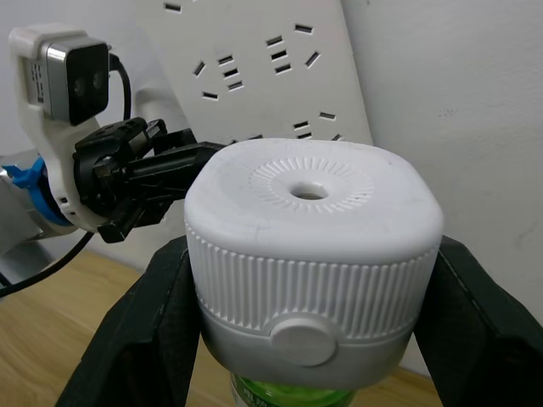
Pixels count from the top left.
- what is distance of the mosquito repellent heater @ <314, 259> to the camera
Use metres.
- 0.060m.
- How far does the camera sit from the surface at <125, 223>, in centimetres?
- 17.3cm.
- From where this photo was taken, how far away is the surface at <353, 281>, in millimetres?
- 62mm.
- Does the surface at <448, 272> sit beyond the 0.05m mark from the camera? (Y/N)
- Y.
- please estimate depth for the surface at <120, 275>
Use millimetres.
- 498mm.
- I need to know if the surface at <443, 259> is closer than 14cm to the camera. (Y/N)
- Y.
